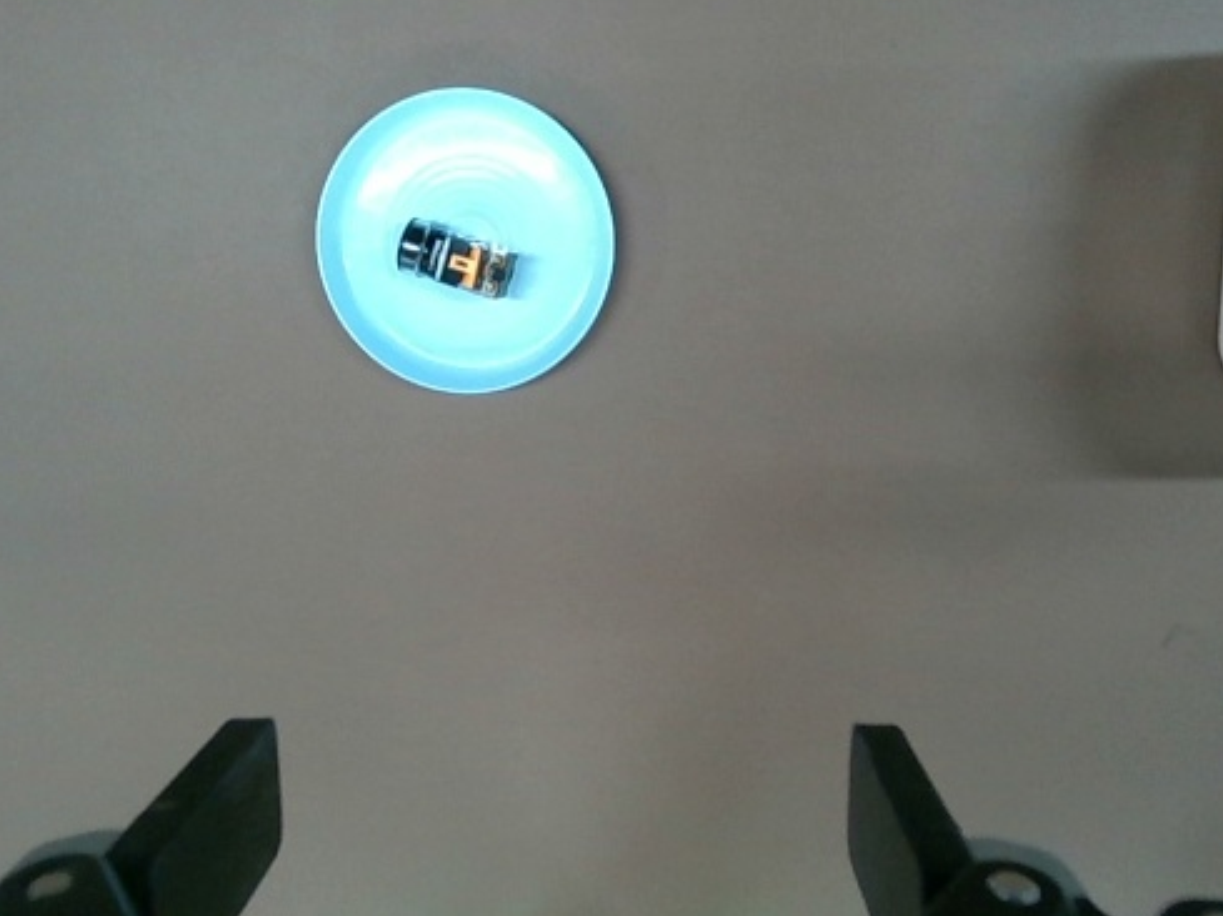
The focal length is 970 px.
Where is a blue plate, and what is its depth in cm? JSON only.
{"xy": [471, 161], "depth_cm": 59.5}
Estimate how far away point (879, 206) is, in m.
0.59
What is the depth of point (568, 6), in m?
0.58
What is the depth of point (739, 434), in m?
0.62
